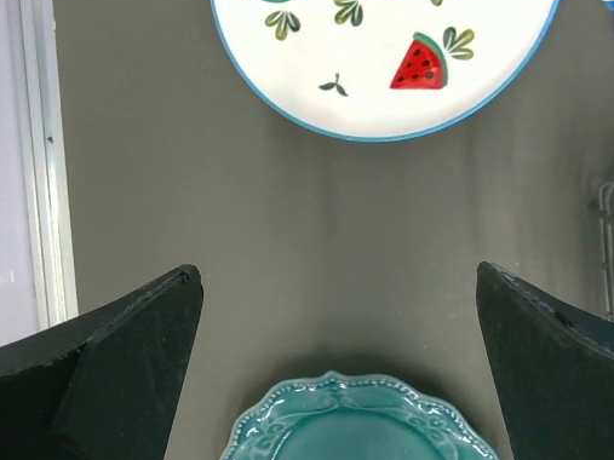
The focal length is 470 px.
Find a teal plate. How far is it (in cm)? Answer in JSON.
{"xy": [333, 438], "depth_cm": 33.3}
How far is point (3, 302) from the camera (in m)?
0.397
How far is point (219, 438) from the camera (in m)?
0.360
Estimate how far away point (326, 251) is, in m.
0.321
